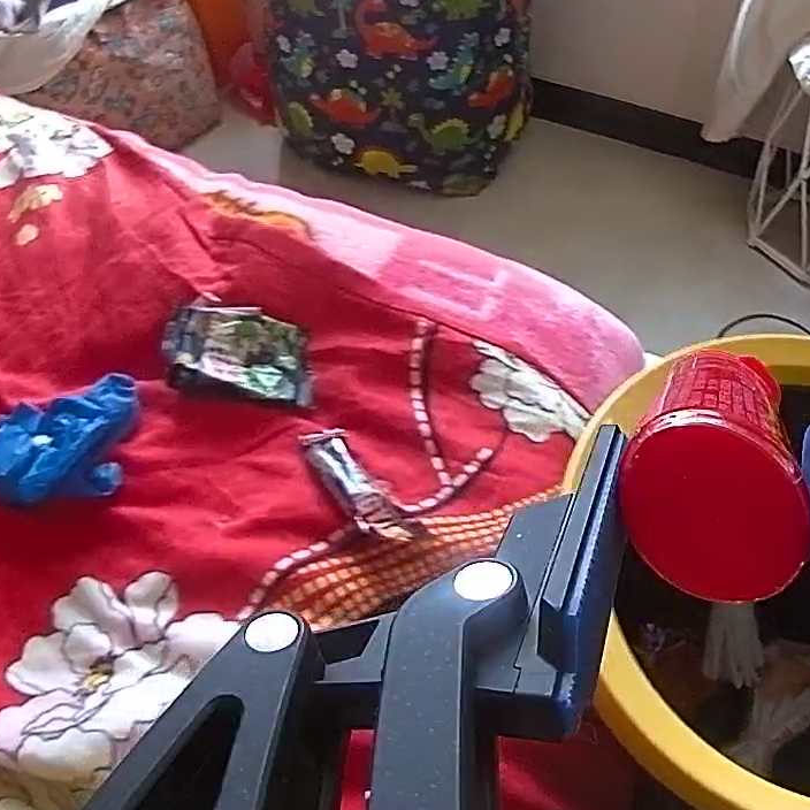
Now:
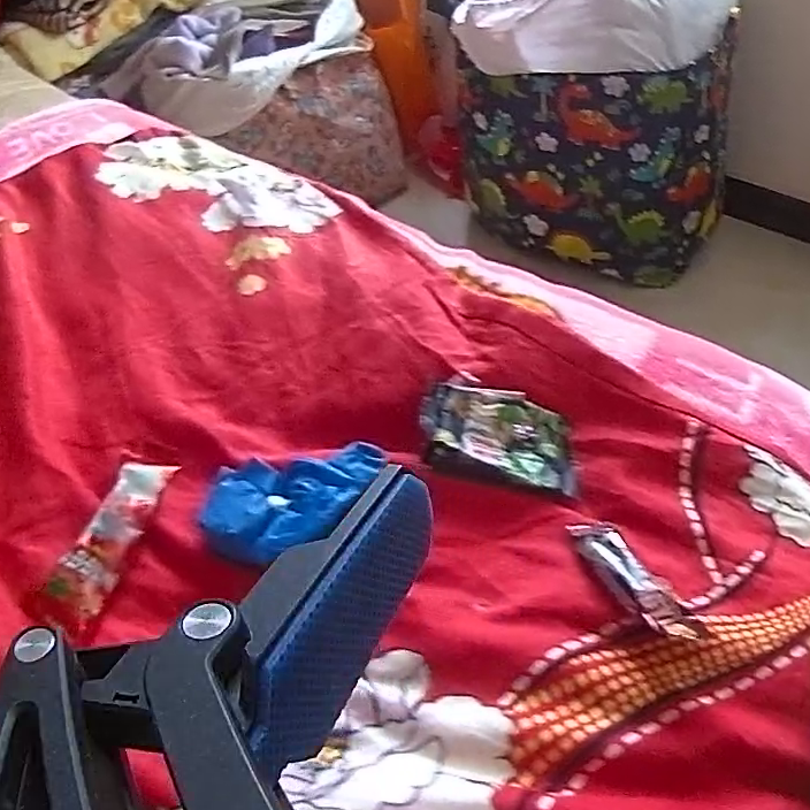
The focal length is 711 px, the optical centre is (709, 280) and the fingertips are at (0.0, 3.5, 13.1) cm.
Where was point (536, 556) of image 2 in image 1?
[272, 468]
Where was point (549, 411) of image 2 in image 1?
[286, 323]
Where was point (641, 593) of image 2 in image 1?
[357, 497]
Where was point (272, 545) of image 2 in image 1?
[33, 481]
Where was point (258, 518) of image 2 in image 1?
[22, 458]
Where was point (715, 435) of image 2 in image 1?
[444, 334]
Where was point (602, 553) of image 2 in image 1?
[325, 460]
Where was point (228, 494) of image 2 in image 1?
[1, 439]
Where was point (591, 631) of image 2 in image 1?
[321, 539]
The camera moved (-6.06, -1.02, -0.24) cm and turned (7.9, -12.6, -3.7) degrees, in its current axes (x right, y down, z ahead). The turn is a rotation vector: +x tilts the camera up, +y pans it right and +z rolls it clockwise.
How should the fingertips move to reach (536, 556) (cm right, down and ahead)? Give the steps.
In image 1: (272, 468)
Lens distortion: too large to triangulate
Depth ~ 27.7 cm
Right of the camera ~ -7.3 cm
Down from the camera ~ 11.6 cm
From the fingertips = (right, down, depth) - fingertips = (-7.3, 11.6, 27.7) - (0.0, 3.5, 13.1) = (-7.3, 8.1, 14.6) cm
Between the fingers? no
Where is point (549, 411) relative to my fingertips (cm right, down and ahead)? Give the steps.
In image 1: (286, 323)
Lens distortion: too large to triangulate
Depth ~ 34.1 cm
Right of the camera ~ -7.9 cm
Down from the camera ~ 6.4 cm
From the fingertips = (right, down, depth) - fingertips = (-7.9, 6.4, 34.1) - (0.0, 3.5, 13.1) = (-7.9, 2.9, 21.0) cm
Between the fingers? no
